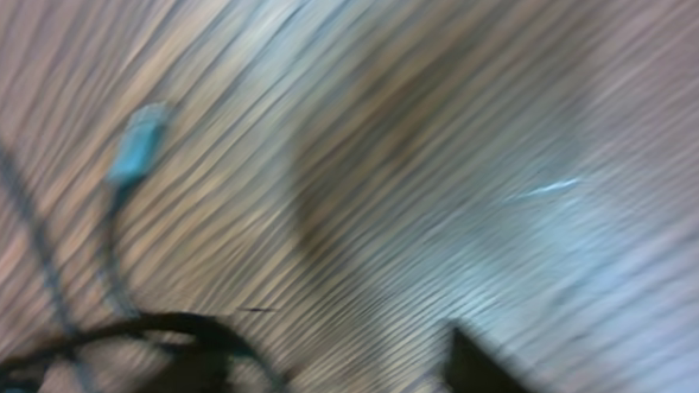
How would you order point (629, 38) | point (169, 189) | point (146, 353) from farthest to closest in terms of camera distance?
point (146, 353)
point (169, 189)
point (629, 38)

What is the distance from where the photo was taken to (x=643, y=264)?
13.5 cm

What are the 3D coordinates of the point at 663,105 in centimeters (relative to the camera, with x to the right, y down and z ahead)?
(9.3, -2.7, 11.4)

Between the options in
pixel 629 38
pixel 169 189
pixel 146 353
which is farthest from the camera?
pixel 146 353

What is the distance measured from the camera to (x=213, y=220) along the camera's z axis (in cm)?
14.6

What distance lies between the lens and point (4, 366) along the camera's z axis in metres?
0.195

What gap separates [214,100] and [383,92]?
2.22 inches

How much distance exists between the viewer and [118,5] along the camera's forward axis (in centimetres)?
11.8

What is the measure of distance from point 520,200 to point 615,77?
4.5 centimetres

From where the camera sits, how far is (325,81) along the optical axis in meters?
0.121

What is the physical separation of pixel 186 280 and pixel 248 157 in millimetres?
64

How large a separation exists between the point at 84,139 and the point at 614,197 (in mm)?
185

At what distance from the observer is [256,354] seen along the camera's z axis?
0.563ft

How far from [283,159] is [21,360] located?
0.596 feet

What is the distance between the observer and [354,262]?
0.147 metres

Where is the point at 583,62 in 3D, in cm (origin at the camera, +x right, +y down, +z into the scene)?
(6.8, -3.9, 11.1)

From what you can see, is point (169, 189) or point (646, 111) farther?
point (169, 189)

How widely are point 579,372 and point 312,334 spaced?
0.362 ft

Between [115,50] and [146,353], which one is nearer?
[115,50]

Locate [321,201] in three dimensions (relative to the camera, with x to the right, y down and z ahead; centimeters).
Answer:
(-1.0, 0.2, 13.8)

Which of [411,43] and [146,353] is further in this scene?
[146,353]

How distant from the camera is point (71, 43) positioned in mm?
125

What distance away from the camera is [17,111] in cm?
13.7
